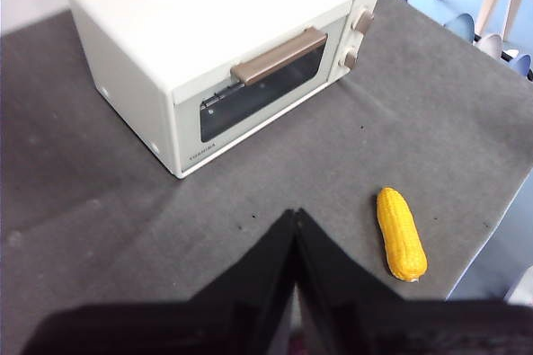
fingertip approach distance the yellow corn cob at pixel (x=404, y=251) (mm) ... 329
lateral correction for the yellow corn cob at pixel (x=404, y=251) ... right
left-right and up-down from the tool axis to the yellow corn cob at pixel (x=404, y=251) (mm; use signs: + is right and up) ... 138, -241
